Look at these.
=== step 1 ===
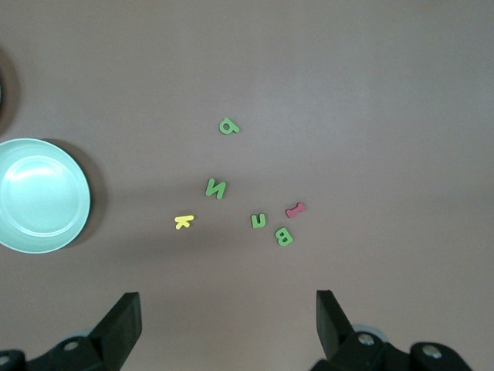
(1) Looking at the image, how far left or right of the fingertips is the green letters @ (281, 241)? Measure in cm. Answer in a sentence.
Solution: The TCP must translate sideways to align with the green letters @ (281, 241), by 7.4 cm to the right.
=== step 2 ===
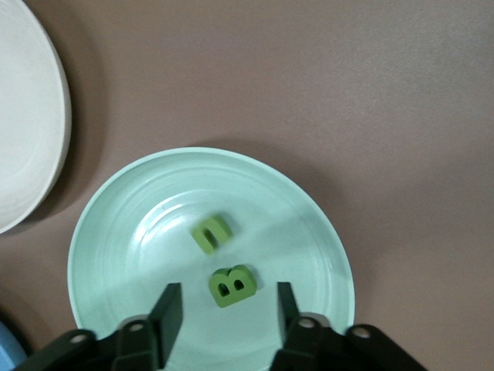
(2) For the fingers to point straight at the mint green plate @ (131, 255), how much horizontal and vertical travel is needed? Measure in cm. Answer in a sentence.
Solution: In the plane at right angles to the fingers, the tool must move to align with the mint green plate @ (131, 255) by 7.8 cm to the left and 0.0 cm up.
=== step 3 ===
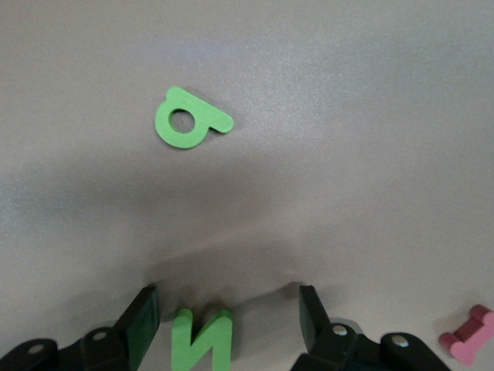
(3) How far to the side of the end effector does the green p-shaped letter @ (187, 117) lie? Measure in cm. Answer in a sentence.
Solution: The left-right offset of the green p-shaped letter @ (187, 117) with respect to the end effector is 1.8 cm to the left.
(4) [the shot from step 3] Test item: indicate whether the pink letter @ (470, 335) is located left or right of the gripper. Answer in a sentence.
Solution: Aligning the TCP with the pink letter @ (470, 335) requires a shift to the right.
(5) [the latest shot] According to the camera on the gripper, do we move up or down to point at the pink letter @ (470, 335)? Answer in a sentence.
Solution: The gripper, to aim squarely at the pink letter @ (470, 335), must move in the image down.
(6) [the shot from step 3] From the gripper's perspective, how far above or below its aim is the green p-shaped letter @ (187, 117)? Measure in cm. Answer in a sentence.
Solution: Relative to where the jaws point in the wrist view, the green p-shaped letter @ (187, 117) is 9.4 cm up.
